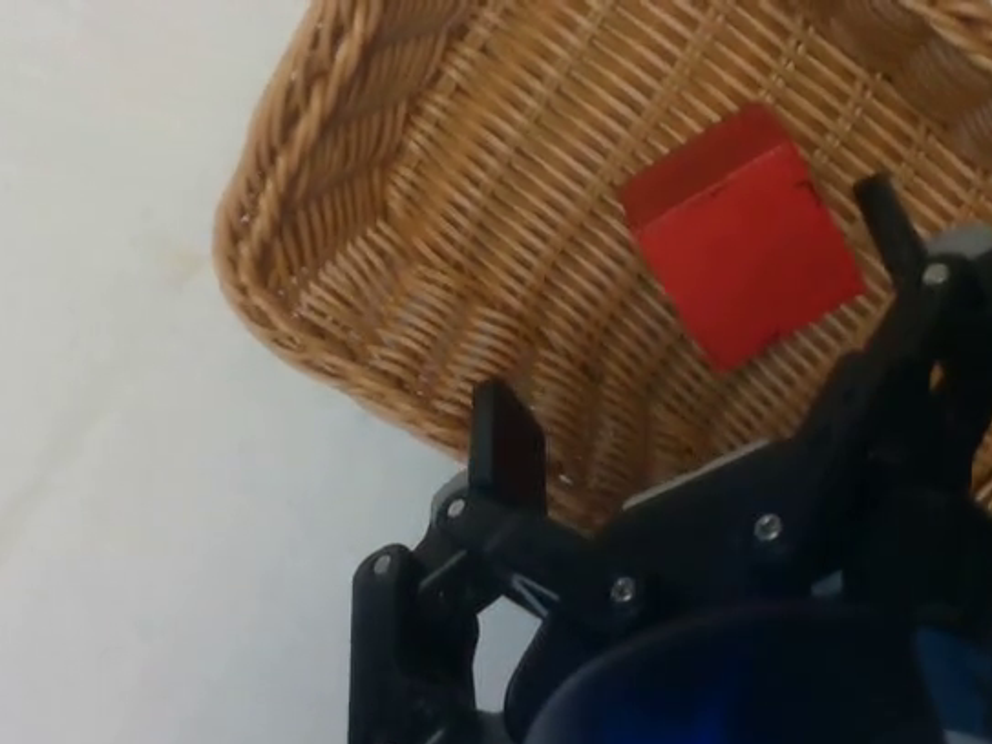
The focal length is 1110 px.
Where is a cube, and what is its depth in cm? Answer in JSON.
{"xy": [744, 234], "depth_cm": 30.4}
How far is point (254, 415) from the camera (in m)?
0.407
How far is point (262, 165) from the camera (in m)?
0.304
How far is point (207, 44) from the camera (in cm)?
34.4
